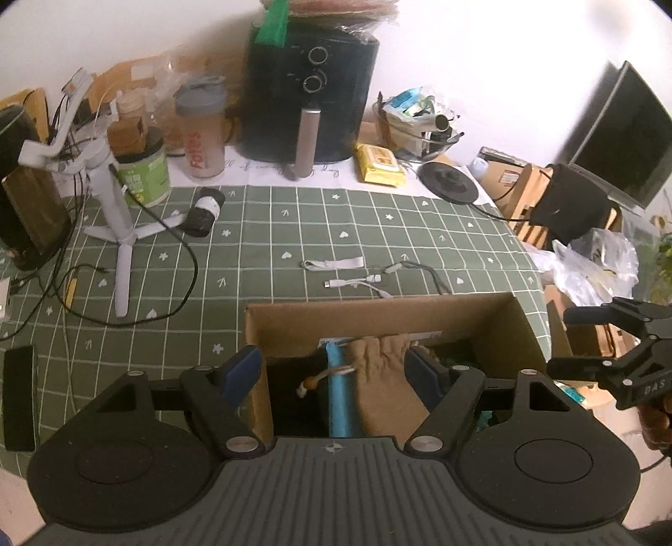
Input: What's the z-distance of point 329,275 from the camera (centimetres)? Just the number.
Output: 46.2
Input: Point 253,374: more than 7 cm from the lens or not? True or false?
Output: True
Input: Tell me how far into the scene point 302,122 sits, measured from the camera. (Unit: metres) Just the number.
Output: 0.474
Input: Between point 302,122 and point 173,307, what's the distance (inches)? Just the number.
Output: 14.0
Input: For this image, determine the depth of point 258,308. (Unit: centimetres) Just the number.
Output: 22.2
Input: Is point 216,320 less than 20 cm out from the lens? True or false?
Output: False
